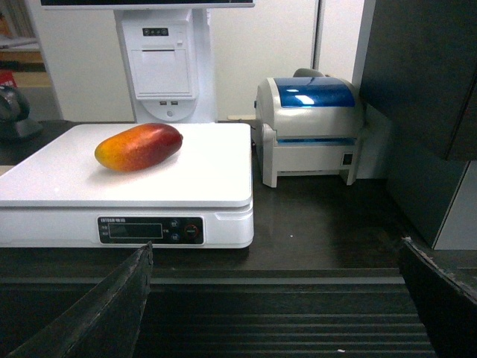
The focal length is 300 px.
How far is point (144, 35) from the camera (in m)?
0.562
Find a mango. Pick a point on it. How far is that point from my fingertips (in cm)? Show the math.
Where the fingertips would meet: pixel (270, 253), depth ≈ 10.1 cm
Mango: pixel (139, 147), depth ≈ 40.4 cm
Forward = object depth - fingertip depth = 40.4 - 10.1 = 30.3 cm
Right of the fingertips ≈ -14.9 cm
Down from the fingertips ≈ -7.4 cm
Straight-line distance = √(forward² + right² + down²) = √(30.3² + (-14.9)² + (-7.4)²) = 34.6 cm
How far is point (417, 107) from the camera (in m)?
0.333
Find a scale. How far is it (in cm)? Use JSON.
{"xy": [187, 171], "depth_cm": 42.6}
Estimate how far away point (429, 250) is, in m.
0.413
